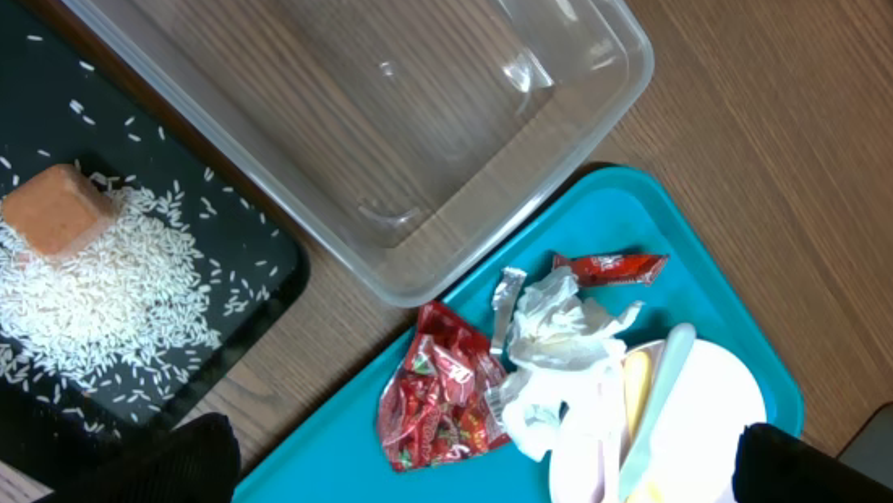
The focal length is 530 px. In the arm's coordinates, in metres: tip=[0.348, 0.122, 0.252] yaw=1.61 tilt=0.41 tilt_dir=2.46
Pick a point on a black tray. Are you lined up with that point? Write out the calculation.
Black tray: pixel (29, 77)
Spot straight below the gripper: (389, 272)
Offset right in the image ~ -0.179 m
Offset up in the image ~ 0.098 m
Image right, in the arm's axes = (cos(yaw), sin(yaw)) = (cos(1.61), sin(1.61)) = (-0.039, 0.999)
Image up, in the arm's axes = (-sin(yaw), cos(yaw)) = (-0.999, -0.039)
Move = offset right * image right + offset up * image up = -0.179 * (-0.039, 0.999) + 0.098 * (-0.999, -0.039) = (-0.091, -0.183) m
Goal = tip + move = (0.348, 0.122) + (-0.091, -0.183) = (0.257, -0.061) m
Length of the move = sqrt((-0.091)**2 + (-0.183)**2) = 0.204 m
Lined up (within 0.02 m)? 0.204 >= 0.02, so no
